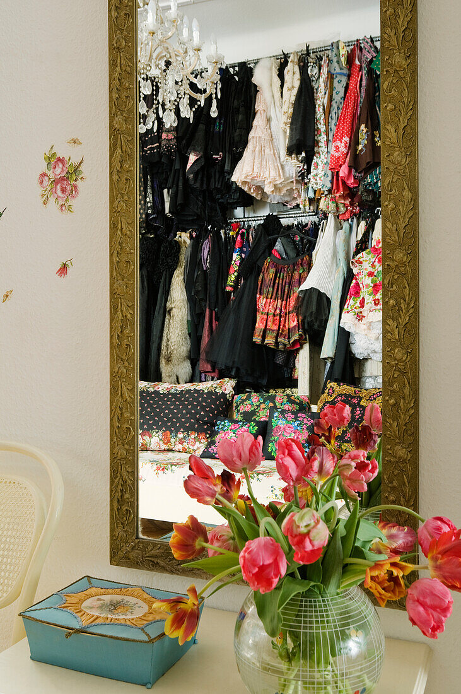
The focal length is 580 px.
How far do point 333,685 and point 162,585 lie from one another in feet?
1.90

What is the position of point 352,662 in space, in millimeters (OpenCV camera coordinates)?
(174, 452, 828)

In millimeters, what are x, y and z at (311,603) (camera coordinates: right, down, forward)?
(118, 372, 838)

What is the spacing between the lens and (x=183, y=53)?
4.01ft

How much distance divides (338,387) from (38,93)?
1.01 metres

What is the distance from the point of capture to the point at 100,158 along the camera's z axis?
1341mm

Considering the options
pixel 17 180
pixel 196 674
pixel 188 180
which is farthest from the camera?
pixel 17 180

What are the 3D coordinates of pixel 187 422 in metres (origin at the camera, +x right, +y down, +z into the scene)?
(-0.09, 0.16, 1.22)

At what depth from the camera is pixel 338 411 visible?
3.67 feet

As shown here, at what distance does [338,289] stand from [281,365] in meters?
0.19

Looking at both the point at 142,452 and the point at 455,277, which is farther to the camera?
the point at 142,452

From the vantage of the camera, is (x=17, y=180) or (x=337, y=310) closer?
(x=337, y=310)

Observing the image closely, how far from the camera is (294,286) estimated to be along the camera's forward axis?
1.15 m

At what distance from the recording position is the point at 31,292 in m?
1.45

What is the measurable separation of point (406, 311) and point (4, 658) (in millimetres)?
993

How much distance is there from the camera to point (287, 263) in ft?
3.77

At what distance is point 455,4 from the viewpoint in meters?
1.06

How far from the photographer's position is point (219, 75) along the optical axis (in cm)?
120

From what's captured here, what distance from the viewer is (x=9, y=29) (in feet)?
4.77

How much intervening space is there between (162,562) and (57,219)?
0.84 metres

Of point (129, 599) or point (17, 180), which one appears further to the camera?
point (17, 180)

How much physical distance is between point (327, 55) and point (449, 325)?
567 millimetres

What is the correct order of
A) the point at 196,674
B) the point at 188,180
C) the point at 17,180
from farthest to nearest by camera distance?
1. the point at 17,180
2. the point at 188,180
3. the point at 196,674
